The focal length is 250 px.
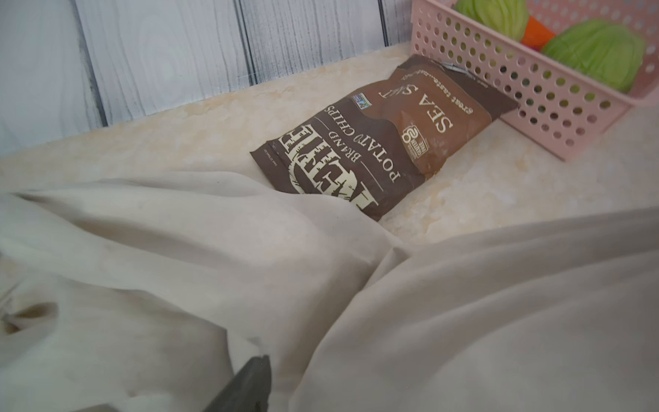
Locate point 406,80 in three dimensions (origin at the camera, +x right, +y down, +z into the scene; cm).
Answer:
(9.2, -13.7, 29.4)

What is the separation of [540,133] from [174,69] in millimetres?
471

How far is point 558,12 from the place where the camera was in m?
0.34

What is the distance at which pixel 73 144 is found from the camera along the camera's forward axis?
358mm

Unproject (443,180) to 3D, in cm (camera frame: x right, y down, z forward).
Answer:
(13.1, -2.7, 27.6)

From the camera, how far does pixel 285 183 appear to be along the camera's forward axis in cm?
26.6

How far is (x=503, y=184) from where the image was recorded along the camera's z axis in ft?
0.88

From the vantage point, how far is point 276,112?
0.35 metres

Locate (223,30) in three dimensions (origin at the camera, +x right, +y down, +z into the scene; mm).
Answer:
(-141, -220, 359)

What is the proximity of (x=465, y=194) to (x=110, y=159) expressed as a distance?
0.43 meters

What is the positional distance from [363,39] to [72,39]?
0.37 m

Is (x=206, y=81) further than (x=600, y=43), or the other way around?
(x=206, y=81)

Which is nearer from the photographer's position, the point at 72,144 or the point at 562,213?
the point at 562,213

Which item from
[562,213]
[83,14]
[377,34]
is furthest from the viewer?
[377,34]

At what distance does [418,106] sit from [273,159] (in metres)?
0.17

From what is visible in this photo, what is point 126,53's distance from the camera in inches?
13.56

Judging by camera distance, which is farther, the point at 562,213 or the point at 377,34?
the point at 377,34

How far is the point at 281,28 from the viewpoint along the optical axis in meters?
0.37

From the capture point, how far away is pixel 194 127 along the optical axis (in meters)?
0.35

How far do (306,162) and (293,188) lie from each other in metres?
0.03

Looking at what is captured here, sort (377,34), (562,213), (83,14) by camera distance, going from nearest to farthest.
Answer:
(562,213) < (83,14) < (377,34)

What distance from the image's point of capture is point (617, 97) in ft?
0.68

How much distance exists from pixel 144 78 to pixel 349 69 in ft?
0.94
